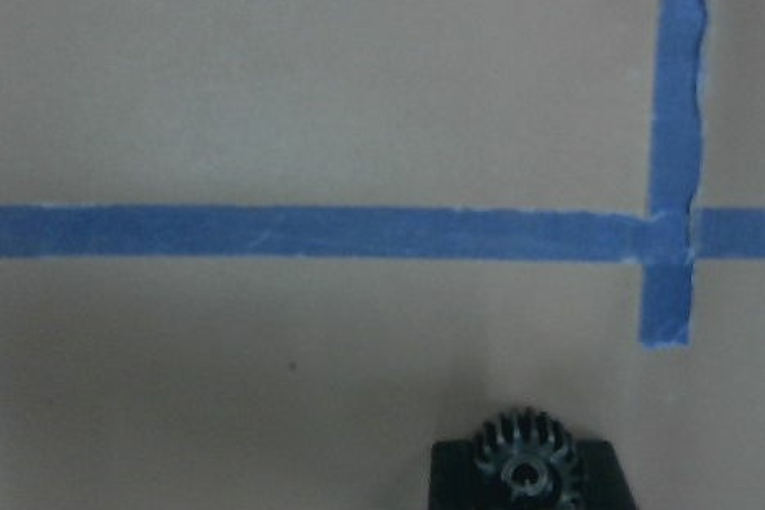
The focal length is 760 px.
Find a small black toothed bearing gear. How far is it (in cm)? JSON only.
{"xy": [529, 466], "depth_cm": 14.3}
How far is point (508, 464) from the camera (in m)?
0.144
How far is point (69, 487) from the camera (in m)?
0.155
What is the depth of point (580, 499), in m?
0.138
